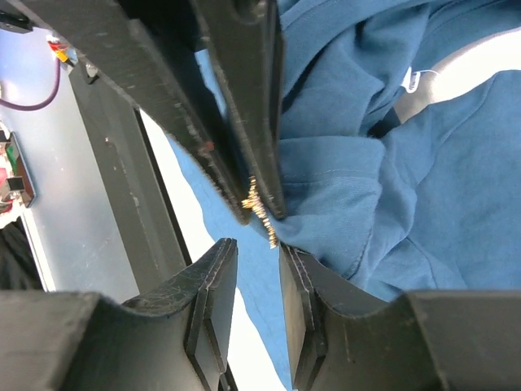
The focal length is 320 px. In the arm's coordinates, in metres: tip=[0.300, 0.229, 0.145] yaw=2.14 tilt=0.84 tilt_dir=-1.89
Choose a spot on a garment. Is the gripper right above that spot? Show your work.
Garment: at (454, 166)
Where the gripper would land: (353, 182)
Error right in the picture ≈ 0.069 m
Error up in the picture ≈ 0.021 m
Picture right, in the arm's axes = (cos(yaw), sin(yaw)) = (cos(2.14), sin(2.14)) = (-0.539, 0.842)
Picture up, in the arm's axes = (-sin(yaw), cos(yaw)) = (-0.842, -0.539)
Move = error right · picture right + error up · picture up = 0.069 · (-0.539, 0.842) + 0.021 · (-0.842, -0.539) = (-0.055, 0.047) m
Target = tip + move = (0.300, 0.229) + (-0.055, 0.047) = (0.245, 0.276) m
Length of the move = √((-0.055)² + 0.047²) = 0.072 m
Lined up (within 0.02 m)? 0.072 ≥ 0.02, so no
